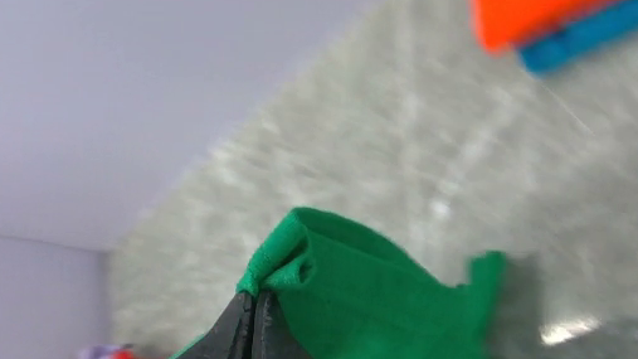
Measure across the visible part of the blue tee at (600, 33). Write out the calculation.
Physical size ≈ 2.3 cm
Opposite edges: (592, 15), (605, 44)
Size in pixels = √((605 - 592)² + (44 - 15)²) = 32 px
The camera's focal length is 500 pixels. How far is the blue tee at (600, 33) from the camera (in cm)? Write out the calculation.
Distance from the camera = focal length × physical size / size in pixels = 500 × 2.3 / 32 = 35.9 cm
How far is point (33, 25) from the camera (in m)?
0.527
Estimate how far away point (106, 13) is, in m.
0.528
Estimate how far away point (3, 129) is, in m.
0.671
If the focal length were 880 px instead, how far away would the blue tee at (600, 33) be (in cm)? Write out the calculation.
Distance from the camera = focal length × physical size / size in pixels = 880 × 2.3 / 32 = 63.2 cm
